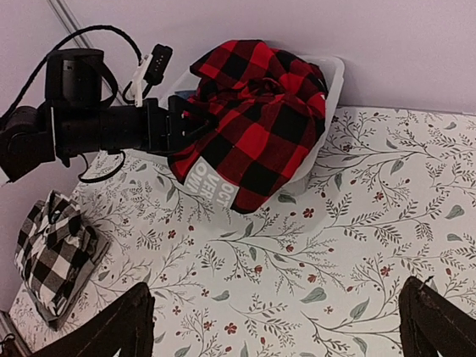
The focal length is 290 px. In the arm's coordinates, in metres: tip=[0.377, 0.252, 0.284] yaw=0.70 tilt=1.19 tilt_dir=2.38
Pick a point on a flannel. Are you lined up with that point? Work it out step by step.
Flannel: pixel (249, 73)
Going straight down, the gripper lands at: (340, 342)
Error right in the picture: about -0.076 m
Error up in the picture: about 0.387 m
Picture right, in the arm's axes = (cos(yaw), sin(yaw)) = (cos(0.70), sin(0.70)) = (0.765, 0.644)
Picture up, in the arm's axes = (-sin(yaw), cos(yaw)) = (-0.644, 0.765)
Move = error right * picture right + error up * picture up = -0.076 * (0.765, 0.644) + 0.387 * (-0.644, 0.765) = (-0.307, 0.247) m
New position = tip + move = (0.377, 0.252) + (-0.307, 0.247) = (0.070, 0.499) m
Length of the move = sqrt((-0.307)^2 + 0.247^2) = 0.394 m
Lined up (within 0.02 m)? 0.394 >= 0.02, so no
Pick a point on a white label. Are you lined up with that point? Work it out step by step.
White label: pixel (204, 182)
Going straight down, the gripper lands at: (340, 342)
Error right in the picture: about -0.135 m
Error up in the picture: about 0.191 m
Picture right, in the arm's axes = (cos(yaw), sin(yaw)) = (cos(0.70), sin(0.70)) = (0.765, 0.644)
Picture up, in the arm's axes = (-sin(yaw), cos(yaw)) = (-0.644, 0.765)
Move = error right * picture right + error up * picture up = -0.135 * (0.765, 0.644) + 0.191 * (-0.644, 0.765) = (-0.226, 0.059) m
New position = tip + move = (0.377, 0.252) + (-0.226, 0.059) = (0.151, 0.311) m
Length of the move = sqrt((-0.226)^2 + 0.059^2) = 0.234 m
Lined up (within 0.02 m)? 0.234 >= 0.02, so no
